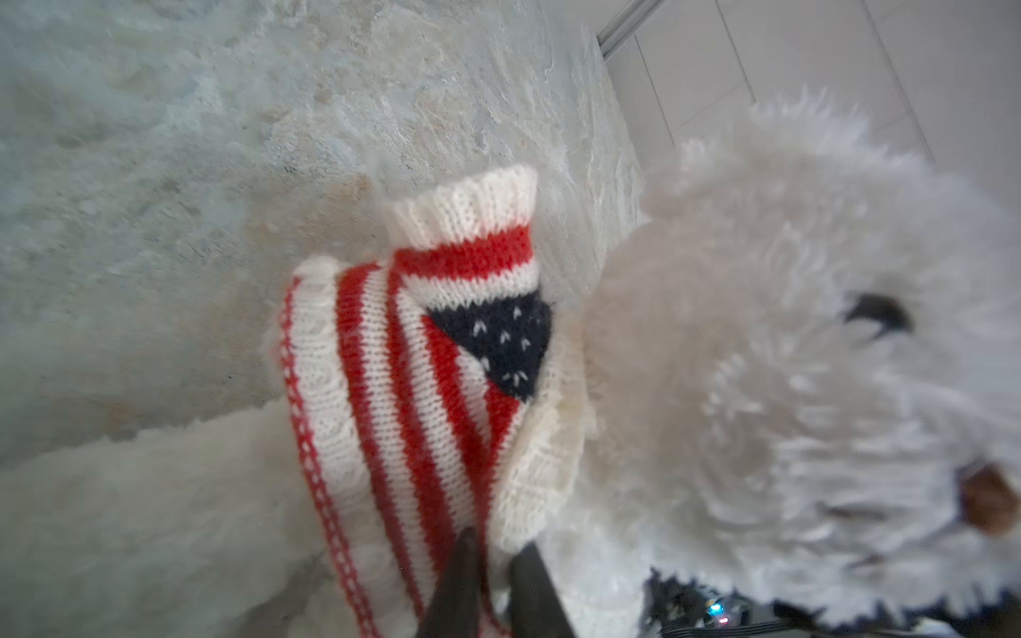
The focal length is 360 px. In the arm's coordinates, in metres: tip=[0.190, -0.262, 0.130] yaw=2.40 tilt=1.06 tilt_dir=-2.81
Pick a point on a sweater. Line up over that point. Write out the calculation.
Sweater: pixel (387, 359)
Spot straight below the gripper: (328, 529)
Gap right in the image ≈ -0.031 m, after correcting for the viewing angle (in raw pixels, the point is right of the landing spot)
Gap up in the image ≈ 0.043 m
Image right, in the arm's axes = (cos(yaw), sin(yaw)) = (cos(2.40), sin(2.40)) = (-0.737, 0.675)
Image up, in the arm's axes = (-sin(yaw), cos(yaw)) = (-0.675, -0.737)
Move = gap right × image right + gap up × image up = -0.031 × (-0.737, 0.675) + 0.043 × (-0.675, -0.737) = (-0.006, -0.053) m
Target = tip + move = (0.190, -0.262) + (-0.006, -0.053) = (0.184, -0.315) m
Distance to move = √((-0.006)² + (-0.053)²) = 0.053 m
Lined up already (within 0.02 m)? 0.053 ≥ 0.02, so no
